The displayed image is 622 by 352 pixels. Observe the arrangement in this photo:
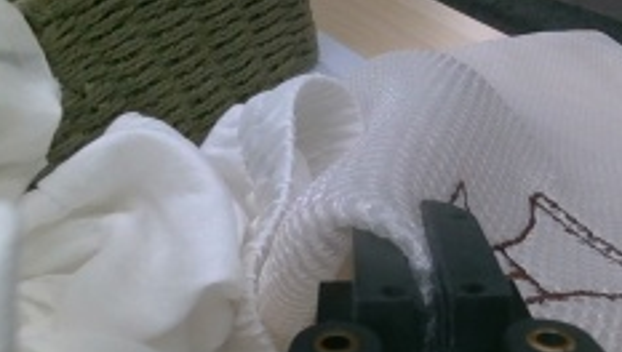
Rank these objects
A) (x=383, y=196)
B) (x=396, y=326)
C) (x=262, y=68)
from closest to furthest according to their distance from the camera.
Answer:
(x=396, y=326) → (x=383, y=196) → (x=262, y=68)

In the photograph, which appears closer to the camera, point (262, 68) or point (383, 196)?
point (383, 196)

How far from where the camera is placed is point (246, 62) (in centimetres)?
35.3

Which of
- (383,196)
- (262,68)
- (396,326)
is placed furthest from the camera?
(262,68)

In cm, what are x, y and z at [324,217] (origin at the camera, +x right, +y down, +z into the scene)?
(0.3, 0.8, 11.1)

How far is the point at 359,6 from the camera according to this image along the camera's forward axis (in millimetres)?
456

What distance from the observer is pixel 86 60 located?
0.965 ft

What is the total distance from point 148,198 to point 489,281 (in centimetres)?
10.1

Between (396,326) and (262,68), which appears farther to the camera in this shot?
(262,68)

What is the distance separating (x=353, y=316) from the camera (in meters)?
0.079

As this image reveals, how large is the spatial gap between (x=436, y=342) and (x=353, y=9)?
0.402 m

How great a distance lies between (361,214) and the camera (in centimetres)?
10.3

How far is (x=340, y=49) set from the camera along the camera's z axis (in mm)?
401

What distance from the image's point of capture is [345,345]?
7.1cm

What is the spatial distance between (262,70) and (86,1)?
4.41 inches

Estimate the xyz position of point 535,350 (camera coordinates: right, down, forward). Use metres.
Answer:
(0.027, 0.021, 0.066)

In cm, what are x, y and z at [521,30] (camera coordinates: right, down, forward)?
(53.6, -36.8, 145.5)

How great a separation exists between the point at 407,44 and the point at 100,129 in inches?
8.52

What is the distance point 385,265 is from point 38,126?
0.399 ft

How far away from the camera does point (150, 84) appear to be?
32.2 cm

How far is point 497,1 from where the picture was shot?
1.550m

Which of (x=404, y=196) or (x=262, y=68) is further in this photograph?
(x=262, y=68)

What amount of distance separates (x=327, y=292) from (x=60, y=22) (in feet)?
0.779
